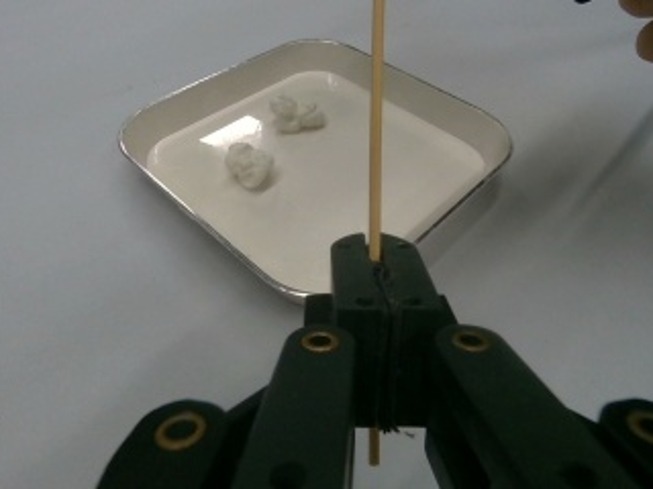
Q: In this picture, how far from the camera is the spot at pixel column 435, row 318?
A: That's 7.7 centimeters.
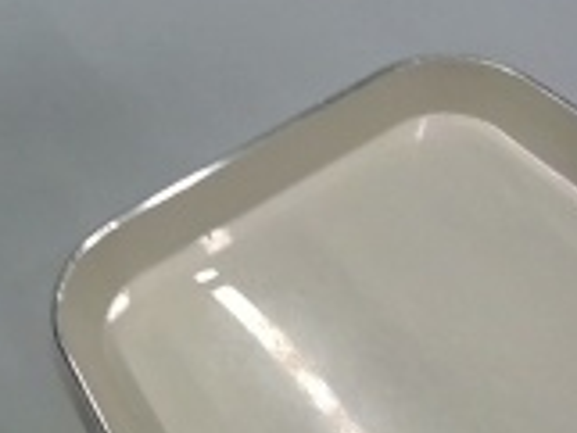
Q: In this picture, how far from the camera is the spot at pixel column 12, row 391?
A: That's 20.3 centimeters.
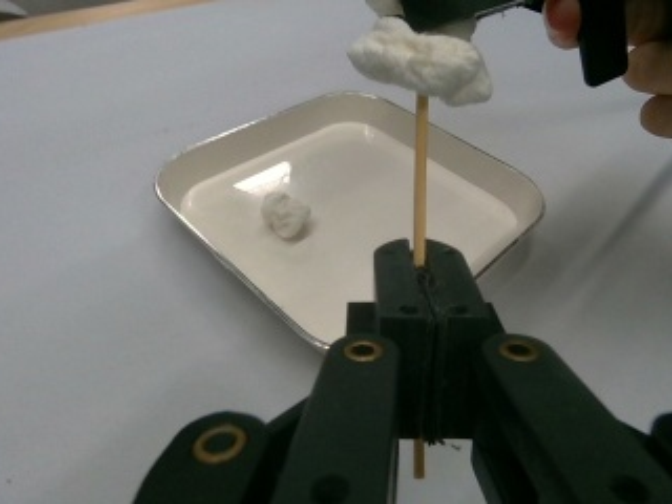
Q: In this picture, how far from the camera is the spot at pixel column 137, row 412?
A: That's 15.8 centimeters.
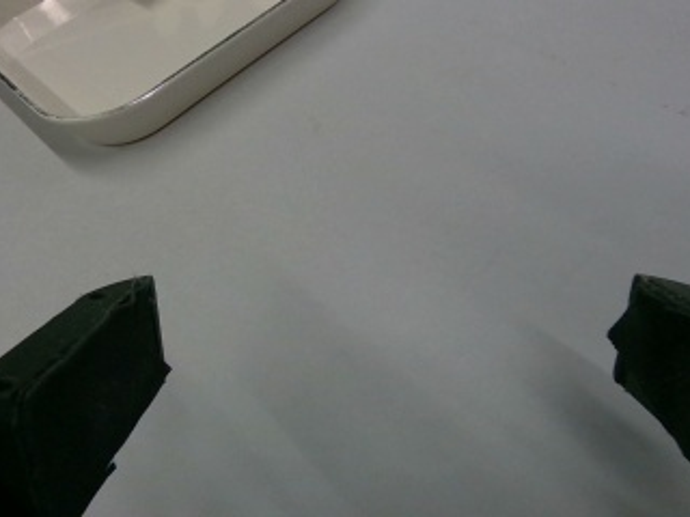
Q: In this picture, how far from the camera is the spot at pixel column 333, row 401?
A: That's 11.2 centimeters.
